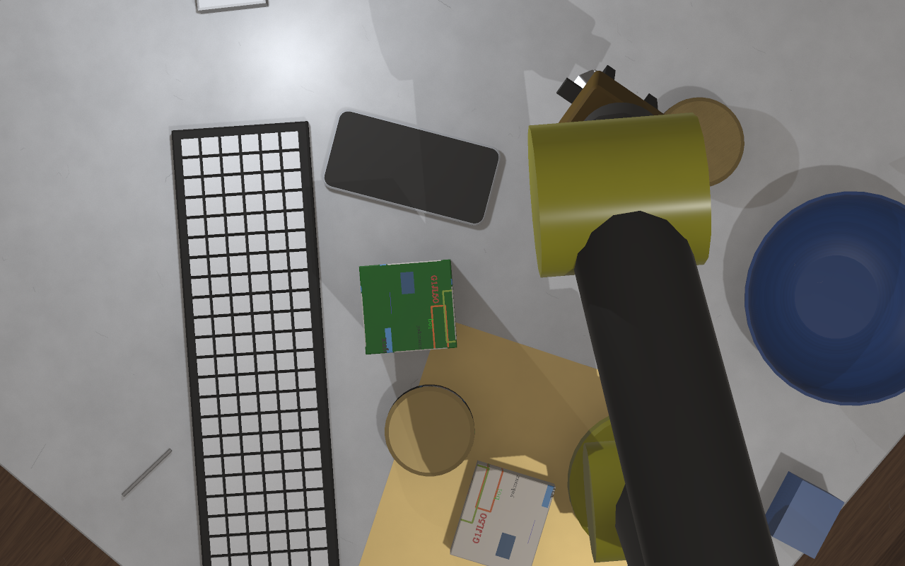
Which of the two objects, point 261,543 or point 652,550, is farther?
point 261,543

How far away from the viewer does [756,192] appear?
160.5 cm

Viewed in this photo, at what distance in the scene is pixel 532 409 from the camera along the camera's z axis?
5.275ft

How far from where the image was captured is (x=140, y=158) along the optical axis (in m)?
1.605

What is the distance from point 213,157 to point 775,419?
0.593 metres

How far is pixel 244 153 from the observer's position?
1591 mm

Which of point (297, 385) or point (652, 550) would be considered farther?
point (297, 385)

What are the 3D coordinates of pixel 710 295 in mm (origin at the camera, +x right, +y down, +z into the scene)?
(247, 12, 1607)

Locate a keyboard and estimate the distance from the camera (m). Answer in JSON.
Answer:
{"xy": [255, 345], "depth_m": 1.594}

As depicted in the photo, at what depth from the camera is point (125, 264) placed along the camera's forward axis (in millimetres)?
1607

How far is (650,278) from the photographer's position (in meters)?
1.112

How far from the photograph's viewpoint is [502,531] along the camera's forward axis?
158.2 centimetres

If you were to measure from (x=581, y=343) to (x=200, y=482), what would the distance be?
38.8 centimetres

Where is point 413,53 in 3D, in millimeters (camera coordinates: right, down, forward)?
(-37, -220, 1604)

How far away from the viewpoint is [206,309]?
1590mm

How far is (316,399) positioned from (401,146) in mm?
254

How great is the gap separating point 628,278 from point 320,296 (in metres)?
0.547

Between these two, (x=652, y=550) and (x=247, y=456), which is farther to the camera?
(x=247, y=456)
